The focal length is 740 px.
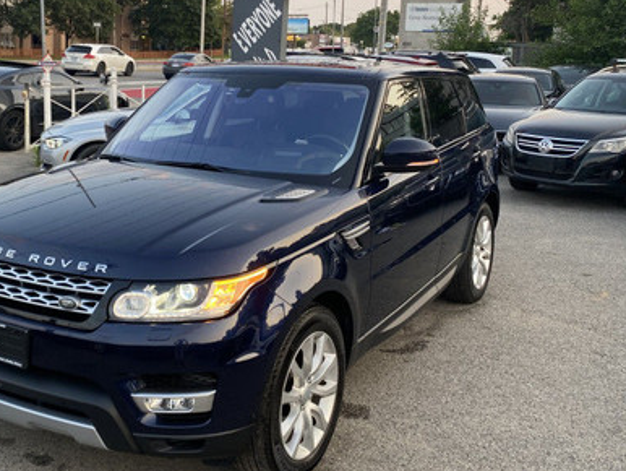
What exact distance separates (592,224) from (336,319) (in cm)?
612

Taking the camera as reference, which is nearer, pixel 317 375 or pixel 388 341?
pixel 317 375

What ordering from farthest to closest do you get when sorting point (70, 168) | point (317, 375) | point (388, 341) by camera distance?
point (388, 341), point (70, 168), point (317, 375)

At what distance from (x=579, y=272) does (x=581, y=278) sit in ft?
0.68

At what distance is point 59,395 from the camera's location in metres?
2.61

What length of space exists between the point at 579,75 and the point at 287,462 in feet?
62.6

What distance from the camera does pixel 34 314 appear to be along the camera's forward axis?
8.75 ft

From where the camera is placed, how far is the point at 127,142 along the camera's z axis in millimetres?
4124

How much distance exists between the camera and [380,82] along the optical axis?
4.05 meters

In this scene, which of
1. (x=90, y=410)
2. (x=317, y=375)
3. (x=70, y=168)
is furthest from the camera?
(x=70, y=168)

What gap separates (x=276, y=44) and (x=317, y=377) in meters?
12.0

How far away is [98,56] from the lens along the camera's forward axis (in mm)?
39601

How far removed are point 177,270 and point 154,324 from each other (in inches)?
8.0

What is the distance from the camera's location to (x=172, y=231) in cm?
280

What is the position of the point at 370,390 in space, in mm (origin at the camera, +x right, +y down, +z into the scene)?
(303, 835, 4134)

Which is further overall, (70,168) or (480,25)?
(480,25)

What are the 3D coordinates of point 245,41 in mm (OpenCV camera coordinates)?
(-1337, -3859, 14462)

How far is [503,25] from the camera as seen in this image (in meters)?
73.9

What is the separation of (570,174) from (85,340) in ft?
25.6

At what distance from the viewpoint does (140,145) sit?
4.05m

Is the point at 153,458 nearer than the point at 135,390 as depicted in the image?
No

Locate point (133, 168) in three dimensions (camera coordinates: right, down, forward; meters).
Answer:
(-0.92, -0.35, 3.73)

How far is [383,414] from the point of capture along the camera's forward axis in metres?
3.87
